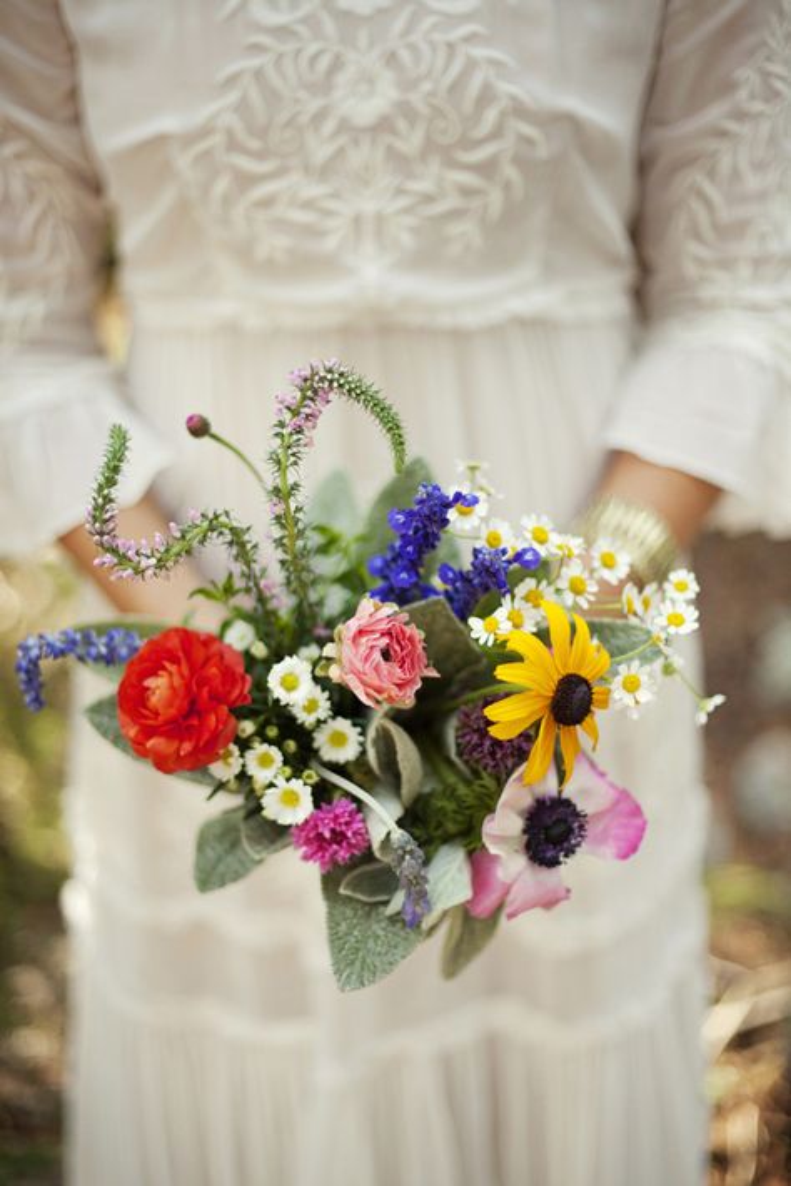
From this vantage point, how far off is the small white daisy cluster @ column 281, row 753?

65.3 centimeters.

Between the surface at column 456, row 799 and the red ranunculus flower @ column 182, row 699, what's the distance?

13.2 centimeters.

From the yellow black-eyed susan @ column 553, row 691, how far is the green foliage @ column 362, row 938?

13.2 centimeters.

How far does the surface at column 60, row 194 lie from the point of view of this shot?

86.3 centimeters.

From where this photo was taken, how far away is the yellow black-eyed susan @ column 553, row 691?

61.2 centimeters.

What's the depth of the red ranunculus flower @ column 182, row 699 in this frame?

60.9 centimeters.

